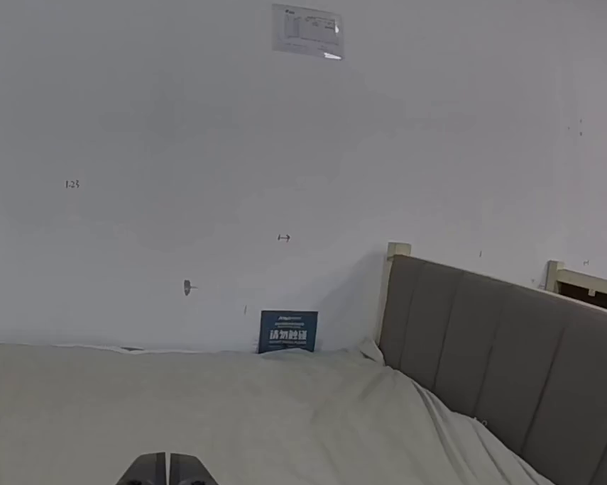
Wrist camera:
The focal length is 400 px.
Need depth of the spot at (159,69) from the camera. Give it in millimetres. Its depth is about 1032 millimetres.
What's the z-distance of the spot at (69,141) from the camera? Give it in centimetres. I'd estimate 96.7 centimetres.
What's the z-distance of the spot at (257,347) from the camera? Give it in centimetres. 117.5 centimetres or so.
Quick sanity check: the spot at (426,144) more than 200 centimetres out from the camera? nope
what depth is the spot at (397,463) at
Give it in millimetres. Maybe 600 millimetres.
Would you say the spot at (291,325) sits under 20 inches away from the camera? nope
